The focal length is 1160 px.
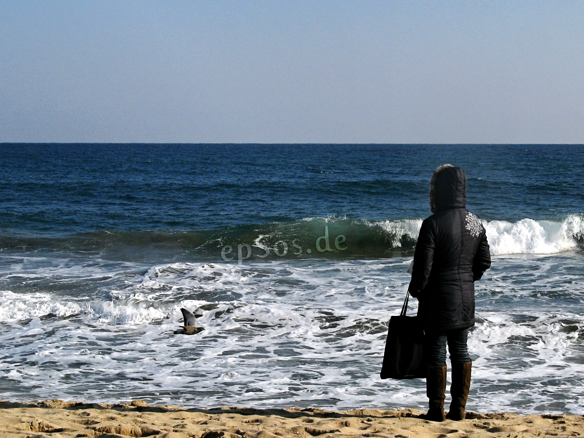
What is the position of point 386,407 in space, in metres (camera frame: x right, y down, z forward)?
(0.81, 1.62, 9.97)

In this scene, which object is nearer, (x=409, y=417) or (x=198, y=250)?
(x=409, y=417)

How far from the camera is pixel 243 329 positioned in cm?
1552

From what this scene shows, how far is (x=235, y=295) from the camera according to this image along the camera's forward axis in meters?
19.2

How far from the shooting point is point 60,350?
13.6m

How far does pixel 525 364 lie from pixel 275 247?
19627 mm

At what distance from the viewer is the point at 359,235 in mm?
34447

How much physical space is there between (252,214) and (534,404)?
1342 inches

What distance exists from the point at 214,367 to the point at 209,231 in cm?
2316

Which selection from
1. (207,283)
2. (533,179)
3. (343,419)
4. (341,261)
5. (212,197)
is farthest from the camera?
(533,179)

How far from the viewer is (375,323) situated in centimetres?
1543

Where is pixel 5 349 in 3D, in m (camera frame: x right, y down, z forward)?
(-3.37, 1.54, 13.66)

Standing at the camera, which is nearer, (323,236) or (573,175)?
(323,236)

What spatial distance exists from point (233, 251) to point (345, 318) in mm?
15369

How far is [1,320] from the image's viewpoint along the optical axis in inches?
649

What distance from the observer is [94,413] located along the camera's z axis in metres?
9.01

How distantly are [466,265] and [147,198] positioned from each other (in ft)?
151

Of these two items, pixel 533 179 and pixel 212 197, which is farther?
pixel 533 179

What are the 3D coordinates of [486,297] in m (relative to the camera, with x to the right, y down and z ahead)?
(3.09, 1.25, 18.31)

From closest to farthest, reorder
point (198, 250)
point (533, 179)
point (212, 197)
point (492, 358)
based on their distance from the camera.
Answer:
1. point (492, 358)
2. point (198, 250)
3. point (212, 197)
4. point (533, 179)

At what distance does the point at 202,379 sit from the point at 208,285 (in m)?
8.77

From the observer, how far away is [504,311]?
16.4 m

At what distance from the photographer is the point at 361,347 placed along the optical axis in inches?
541
